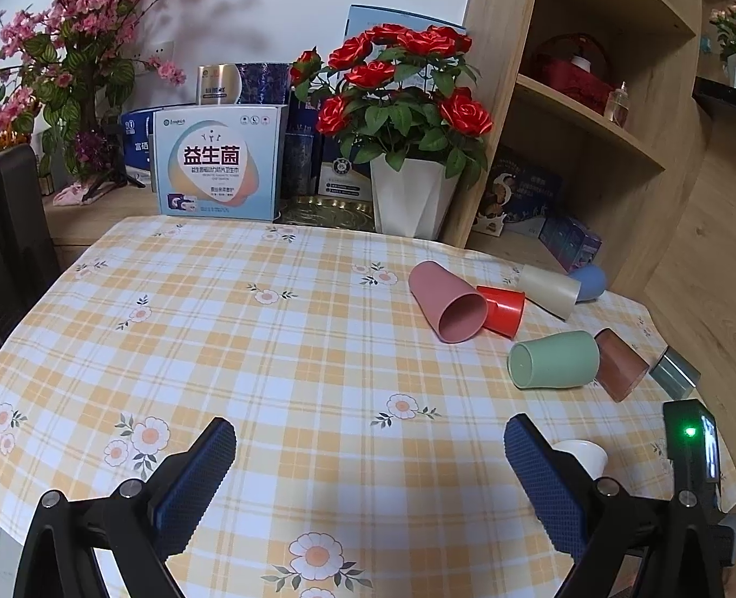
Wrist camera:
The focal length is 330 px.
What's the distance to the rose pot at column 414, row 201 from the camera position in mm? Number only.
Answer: 549
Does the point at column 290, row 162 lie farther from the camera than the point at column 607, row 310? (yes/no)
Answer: yes
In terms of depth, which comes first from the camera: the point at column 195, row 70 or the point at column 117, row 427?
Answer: point at column 117, row 427
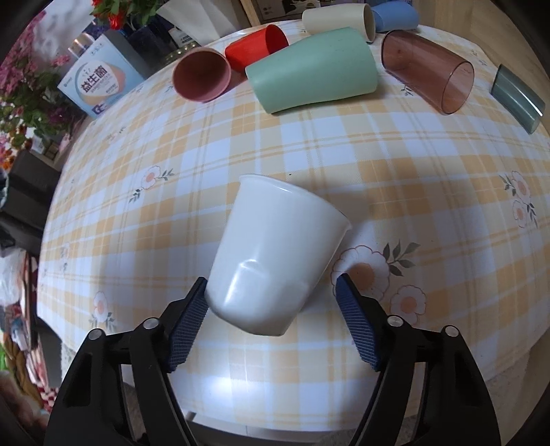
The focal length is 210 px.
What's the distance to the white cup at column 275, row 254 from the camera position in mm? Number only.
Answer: 87
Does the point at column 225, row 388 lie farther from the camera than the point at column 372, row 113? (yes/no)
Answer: no
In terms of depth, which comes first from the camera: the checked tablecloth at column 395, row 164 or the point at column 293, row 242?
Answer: point at column 293, row 242
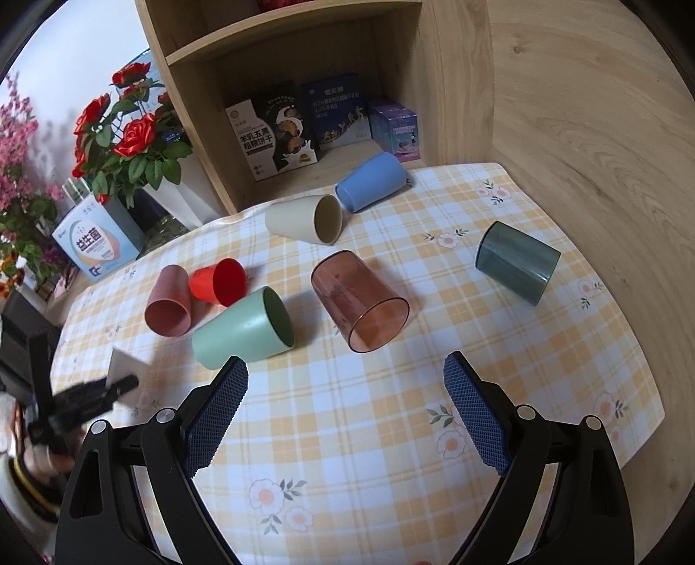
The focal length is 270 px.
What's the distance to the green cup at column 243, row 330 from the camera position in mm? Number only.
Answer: 247
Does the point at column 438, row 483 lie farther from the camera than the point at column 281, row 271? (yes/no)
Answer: no
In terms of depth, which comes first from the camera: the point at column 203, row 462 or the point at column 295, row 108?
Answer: point at column 203, row 462
